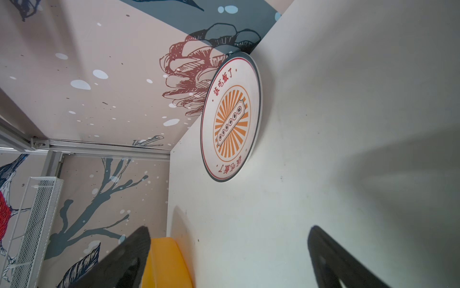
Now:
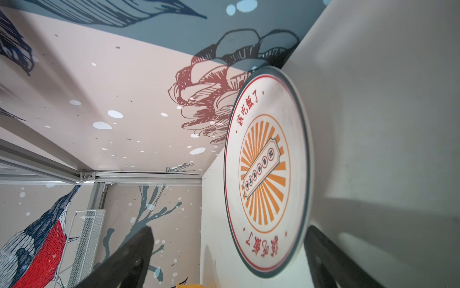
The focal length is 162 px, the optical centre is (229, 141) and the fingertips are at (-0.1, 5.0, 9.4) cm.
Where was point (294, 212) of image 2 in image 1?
[251, 135]
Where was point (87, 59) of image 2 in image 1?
[92, 18]
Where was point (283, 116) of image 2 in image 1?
[249, 86]
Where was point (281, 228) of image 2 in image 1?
[243, 149]
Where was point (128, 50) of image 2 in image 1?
[133, 20]
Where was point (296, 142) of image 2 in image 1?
[255, 99]
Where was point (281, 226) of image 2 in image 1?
[243, 148]
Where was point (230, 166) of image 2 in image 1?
[206, 126]
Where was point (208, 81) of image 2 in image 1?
[195, 56]
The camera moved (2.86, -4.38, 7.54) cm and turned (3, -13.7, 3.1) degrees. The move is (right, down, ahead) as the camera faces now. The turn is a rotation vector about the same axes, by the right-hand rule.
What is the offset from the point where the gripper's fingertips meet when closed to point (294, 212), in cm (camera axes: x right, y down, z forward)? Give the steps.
In image 1: (251, 135)
Lens distortion: small
With the camera's turn undone = (251, 135) rotated by (-3, 13.7, -3.1) degrees = (292, 141)
Parallax in y = 141 - 212 = -71 px
Pixels from centre = 141 - 141 = 0 px
Depth = (focal length × move down - pixels from centre × move ahead) / parallax = (162 × (-4.38) - 0 × 7.54) / (-71) = (-709.56 - 0) / (-71) = -709.56 / (-71) = 10.0 cm
Right of the camera ≈ 4.0 cm
Down from the camera ≈ 4.1 cm
Offset = (right, down, depth) - fingertips = (4.0, 4.1, 10.0) - (-0.1, 5.0, 9.4) = (4.1, -0.9, 0.6) cm
Is that point where the fingertips would close? maybe
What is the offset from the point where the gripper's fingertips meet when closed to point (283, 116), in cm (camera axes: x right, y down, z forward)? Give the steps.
In image 1: (249, 86)
Lens distortion: small, but non-square pixels can throw off triangulation
Depth ≈ 13.3 cm
Right of the camera ≈ 4.5 cm
Down from the camera ≈ -1.9 cm
Offset = (right, down, depth) - fingertips = (4.5, -1.9, 13.3) - (-0.1, 5.0, 9.4) = (4.6, -6.9, 3.9) cm
Is that point where the fingertips would close? no
